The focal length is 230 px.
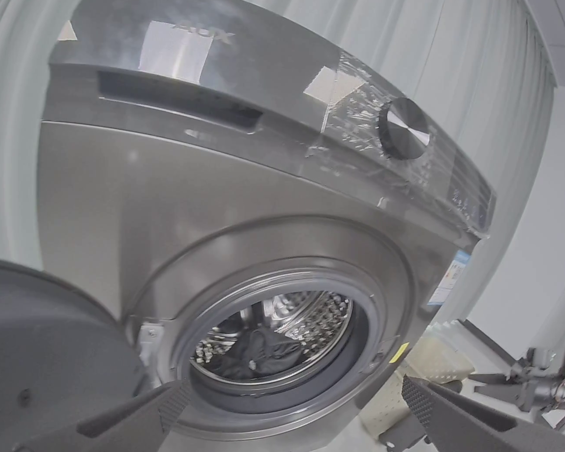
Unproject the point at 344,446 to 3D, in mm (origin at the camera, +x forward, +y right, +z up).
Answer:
(517, 206, -730)

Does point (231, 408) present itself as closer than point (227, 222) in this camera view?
No

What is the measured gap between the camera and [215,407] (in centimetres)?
28.4

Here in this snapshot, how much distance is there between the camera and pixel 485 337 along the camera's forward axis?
5.140ft

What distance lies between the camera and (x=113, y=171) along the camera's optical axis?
15.0cm

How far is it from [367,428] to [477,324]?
2025 mm

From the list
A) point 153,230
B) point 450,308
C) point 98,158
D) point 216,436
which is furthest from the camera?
point 450,308

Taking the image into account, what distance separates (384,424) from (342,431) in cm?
15.1

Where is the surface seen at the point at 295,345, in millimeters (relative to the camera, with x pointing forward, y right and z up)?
(512, 31, -295)

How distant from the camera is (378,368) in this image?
0.388 m

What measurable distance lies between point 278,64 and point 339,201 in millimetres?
130

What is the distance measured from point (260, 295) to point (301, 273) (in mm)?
50

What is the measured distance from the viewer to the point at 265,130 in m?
0.174

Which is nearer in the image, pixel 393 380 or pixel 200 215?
pixel 200 215

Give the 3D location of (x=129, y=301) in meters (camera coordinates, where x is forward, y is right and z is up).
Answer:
(0.188, -0.150, -0.067)

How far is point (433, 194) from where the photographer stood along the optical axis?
244 millimetres

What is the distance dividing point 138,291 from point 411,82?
1076 mm

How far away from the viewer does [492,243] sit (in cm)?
147.3

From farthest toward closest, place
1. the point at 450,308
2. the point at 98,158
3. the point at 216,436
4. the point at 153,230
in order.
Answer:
the point at 450,308, the point at 216,436, the point at 153,230, the point at 98,158

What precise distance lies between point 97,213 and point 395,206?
28.8 centimetres

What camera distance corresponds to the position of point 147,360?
213mm

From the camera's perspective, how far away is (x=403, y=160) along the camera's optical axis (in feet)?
0.701

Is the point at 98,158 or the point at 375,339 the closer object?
the point at 98,158
